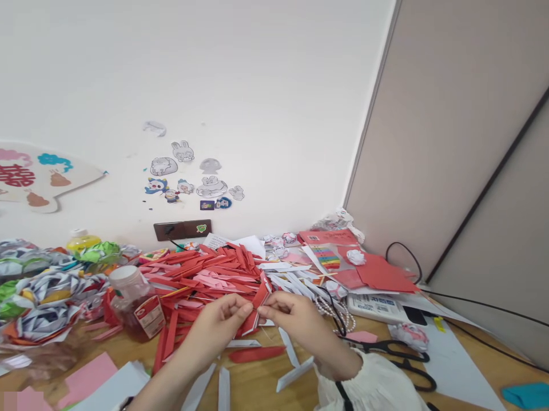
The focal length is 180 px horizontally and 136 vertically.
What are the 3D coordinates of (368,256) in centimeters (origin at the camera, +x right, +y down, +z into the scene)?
(31.2, 22.6, 63.8)

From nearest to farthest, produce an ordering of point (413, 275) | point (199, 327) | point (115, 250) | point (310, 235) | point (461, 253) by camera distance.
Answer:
point (199, 327)
point (115, 250)
point (461, 253)
point (413, 275)
point (310, 235)

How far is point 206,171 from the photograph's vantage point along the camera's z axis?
1.711ft

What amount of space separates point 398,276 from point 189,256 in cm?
56.6

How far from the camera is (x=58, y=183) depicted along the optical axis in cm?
41.1

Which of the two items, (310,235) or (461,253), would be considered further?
(310,235)

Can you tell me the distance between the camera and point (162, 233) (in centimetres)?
56.2

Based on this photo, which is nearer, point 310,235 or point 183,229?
point 183,229

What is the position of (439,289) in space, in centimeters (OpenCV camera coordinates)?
(41.0, 27.9, 49.3)

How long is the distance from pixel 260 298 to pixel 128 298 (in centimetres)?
23.7

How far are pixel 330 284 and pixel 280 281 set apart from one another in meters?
0.122

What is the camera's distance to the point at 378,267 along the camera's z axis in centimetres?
55.3

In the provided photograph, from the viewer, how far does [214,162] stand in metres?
0.515

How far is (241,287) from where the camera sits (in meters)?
0.427

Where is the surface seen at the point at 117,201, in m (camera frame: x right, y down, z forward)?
(-0.446, -0.014, 0.486)

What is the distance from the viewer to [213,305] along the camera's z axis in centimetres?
24.6

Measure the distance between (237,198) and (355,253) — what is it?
1.383ft

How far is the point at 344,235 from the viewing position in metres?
0.723

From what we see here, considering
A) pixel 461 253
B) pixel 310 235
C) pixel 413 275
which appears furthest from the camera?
pixel 310 235

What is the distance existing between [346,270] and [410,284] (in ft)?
0.471

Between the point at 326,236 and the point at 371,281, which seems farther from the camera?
the point at 326,236

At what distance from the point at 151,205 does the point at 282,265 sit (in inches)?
17.60

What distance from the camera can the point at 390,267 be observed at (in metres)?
0.550
